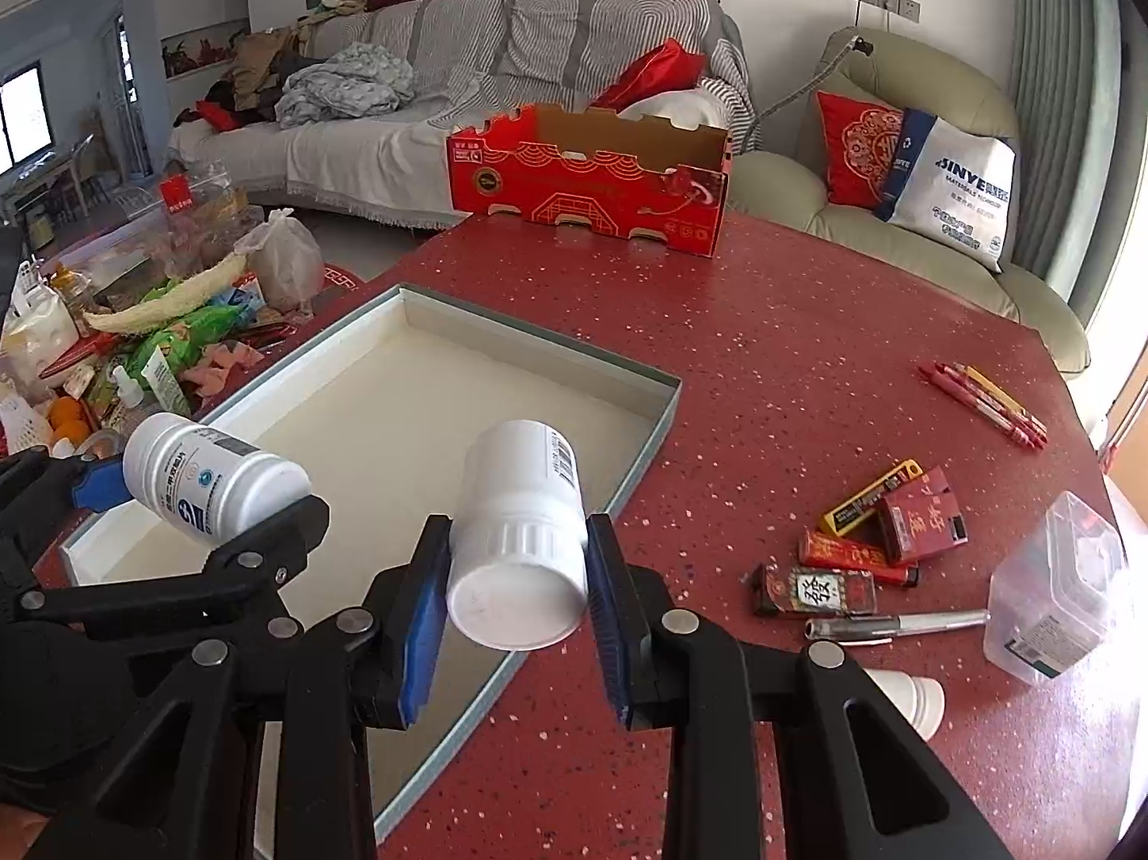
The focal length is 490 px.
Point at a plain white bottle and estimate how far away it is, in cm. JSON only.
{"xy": [516, 578], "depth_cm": 9.2}
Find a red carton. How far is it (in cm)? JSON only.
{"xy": [600, 170], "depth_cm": 42.4}
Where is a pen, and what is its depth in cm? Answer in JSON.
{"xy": [872, 628], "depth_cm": 16.5}
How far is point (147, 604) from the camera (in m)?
0.081
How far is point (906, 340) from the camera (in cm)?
34.7
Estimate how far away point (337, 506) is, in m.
0.233
